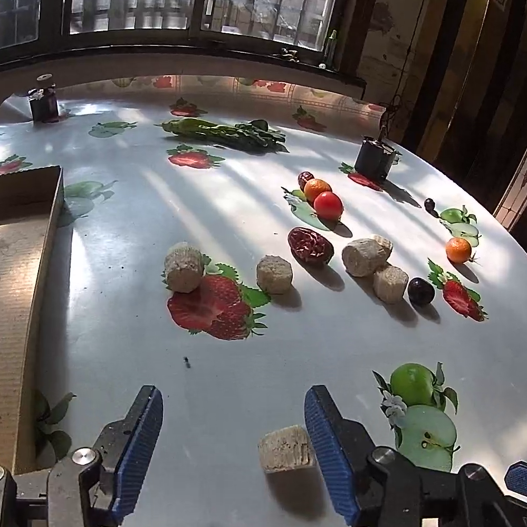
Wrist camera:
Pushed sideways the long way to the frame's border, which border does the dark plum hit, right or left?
Left.
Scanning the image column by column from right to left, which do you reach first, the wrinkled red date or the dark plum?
The dark plum.
